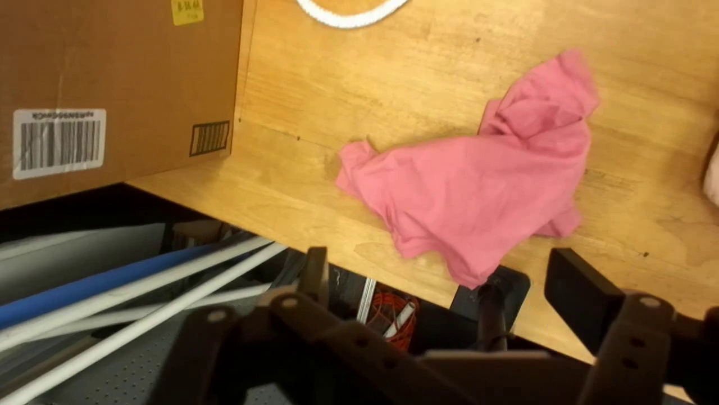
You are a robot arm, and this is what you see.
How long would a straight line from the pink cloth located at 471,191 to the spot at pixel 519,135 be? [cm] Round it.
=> 8
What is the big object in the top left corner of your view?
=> It's a brown cardboard box.
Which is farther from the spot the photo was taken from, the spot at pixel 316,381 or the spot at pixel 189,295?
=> spot at pixel 189,295
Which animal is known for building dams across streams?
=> Beavers are known for building dams across streams.
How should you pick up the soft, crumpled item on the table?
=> I should pinch a raised fold of the fabric and lift it gently, so that it doesn't snag on anything.
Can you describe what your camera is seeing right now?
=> I see a wooden tabletop with a crumpled pink cloth on it, a cardboard box to the left, and dark gripper parts along the bottom, with assorted items below the table's edge.
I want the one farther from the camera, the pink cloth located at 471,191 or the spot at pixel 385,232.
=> spot at pixel 385,232
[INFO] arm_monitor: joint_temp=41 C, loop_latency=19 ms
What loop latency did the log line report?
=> 19 ms.
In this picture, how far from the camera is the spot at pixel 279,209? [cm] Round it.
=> 57
